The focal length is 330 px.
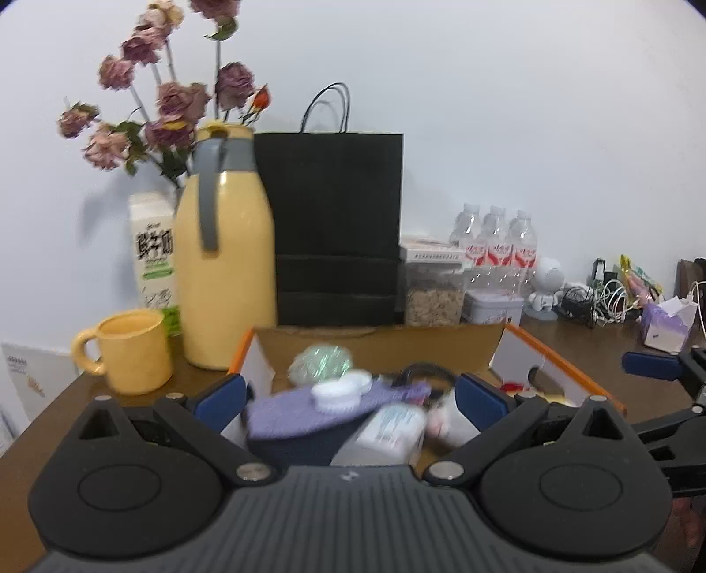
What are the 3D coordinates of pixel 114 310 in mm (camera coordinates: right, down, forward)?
(-555, 37, 626)

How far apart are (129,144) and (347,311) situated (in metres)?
0.469

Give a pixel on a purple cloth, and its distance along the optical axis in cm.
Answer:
(291, 414), 24.1 cm

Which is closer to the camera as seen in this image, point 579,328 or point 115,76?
point 115,76

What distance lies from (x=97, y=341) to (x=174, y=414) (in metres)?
0.336

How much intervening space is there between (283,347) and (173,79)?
23.52 inches

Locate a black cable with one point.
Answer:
[423,375]

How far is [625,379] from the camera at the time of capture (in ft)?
1.197

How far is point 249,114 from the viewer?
359mm

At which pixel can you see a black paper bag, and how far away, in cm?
[335, 229], 51.1 cm

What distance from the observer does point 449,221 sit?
633 millimetres

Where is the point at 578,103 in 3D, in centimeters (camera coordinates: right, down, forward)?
(56.0, -47.2, 56.2)

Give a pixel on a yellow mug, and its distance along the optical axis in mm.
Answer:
(130, 350), 307 mm

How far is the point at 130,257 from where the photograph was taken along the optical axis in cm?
59.7

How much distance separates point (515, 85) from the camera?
550 mm

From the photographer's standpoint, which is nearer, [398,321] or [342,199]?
[342,199]

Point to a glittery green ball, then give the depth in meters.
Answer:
(319, 361), 0.327 meters

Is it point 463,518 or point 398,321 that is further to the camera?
point 398,321

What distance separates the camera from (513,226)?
2.047 ft

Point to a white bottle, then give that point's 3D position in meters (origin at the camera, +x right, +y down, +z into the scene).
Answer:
[388,433], at (0.025, 0.093, 0.204)

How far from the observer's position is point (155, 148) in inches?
17.73

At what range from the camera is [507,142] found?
0.589 m

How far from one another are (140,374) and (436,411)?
322mm
